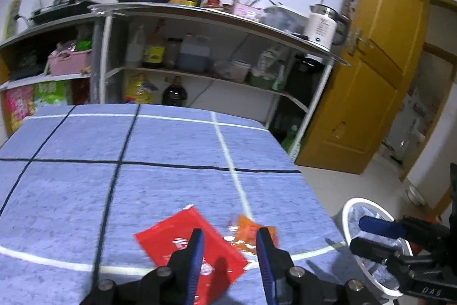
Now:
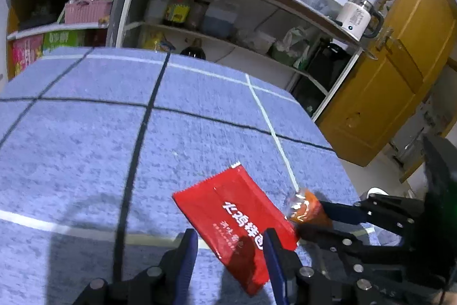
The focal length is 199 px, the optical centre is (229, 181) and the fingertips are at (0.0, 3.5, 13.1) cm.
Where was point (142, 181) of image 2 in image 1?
[112, 227]
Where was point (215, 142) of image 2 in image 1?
[173, 187]
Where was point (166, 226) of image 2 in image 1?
[129, 260]
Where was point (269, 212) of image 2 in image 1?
[217, 243]
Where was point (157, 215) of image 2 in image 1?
[122, 252]
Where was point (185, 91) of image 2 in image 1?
[151, 142]
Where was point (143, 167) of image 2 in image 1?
[113, 215]
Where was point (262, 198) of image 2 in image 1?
[211, 232]
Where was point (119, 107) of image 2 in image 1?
[95, 165]
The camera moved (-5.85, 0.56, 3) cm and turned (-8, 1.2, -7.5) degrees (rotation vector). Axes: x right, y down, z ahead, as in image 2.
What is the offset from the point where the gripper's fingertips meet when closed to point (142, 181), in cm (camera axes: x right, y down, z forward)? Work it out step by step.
Same point in image 1: (112, 227)
Lens distortion: too large to triangulate
Depth ≈ 14.4 cm
Right of the camera ≈ -6.7 cm
Down from the camera ≈ 0.0 cm
Offset = (right, down, depth) - fingertips = (-6.7, 0.0, 14.4) - (0.0, 3.5, 13.1) = (-6.7, -3.5, 1.3) cm
Would the fingertips close on that exact spot? no
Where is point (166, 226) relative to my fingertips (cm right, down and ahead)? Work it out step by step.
Same point in image 1: (129, 260)
Lens distortion: too large to triangulate
Depth ≈ 13.0 cm
Right of the camera ≈ -4.3 cm
Down from the camera ≈ 3.1 cm
Offset = (right, down, depth) - fingertips = (-4.3, 3.1, 13.0) - (0.0, 3.5, 13.1) = (-4.3, -0.4, -0.1) cm
Would the fingertips close on that exact spot? maybe
